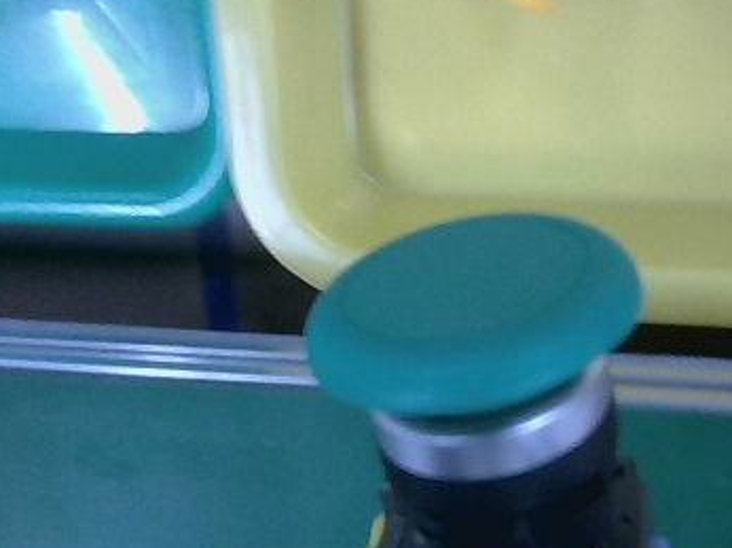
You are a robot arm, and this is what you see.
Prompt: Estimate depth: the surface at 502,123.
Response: 26.2 centimeters

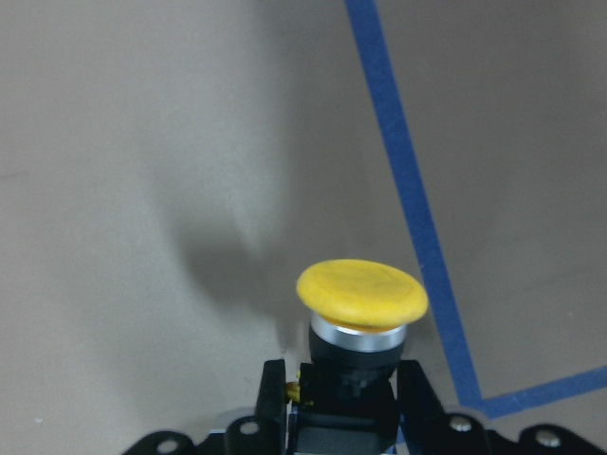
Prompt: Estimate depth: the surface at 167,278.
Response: 17.8 centimeters

